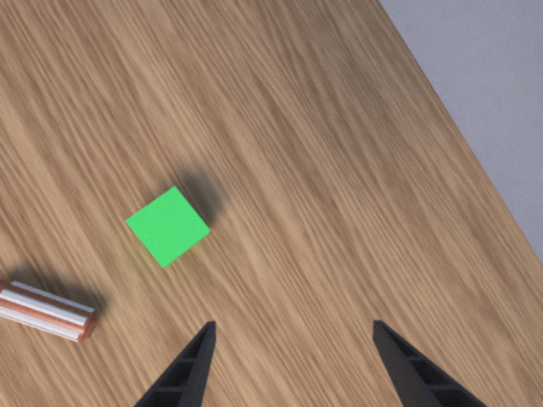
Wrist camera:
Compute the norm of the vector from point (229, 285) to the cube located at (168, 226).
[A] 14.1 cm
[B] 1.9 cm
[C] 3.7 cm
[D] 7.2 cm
D
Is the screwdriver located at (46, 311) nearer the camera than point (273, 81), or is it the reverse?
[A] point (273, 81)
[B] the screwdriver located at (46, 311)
B
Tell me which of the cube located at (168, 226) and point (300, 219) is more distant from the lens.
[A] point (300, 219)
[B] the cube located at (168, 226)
A
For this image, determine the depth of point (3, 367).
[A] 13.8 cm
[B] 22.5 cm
B
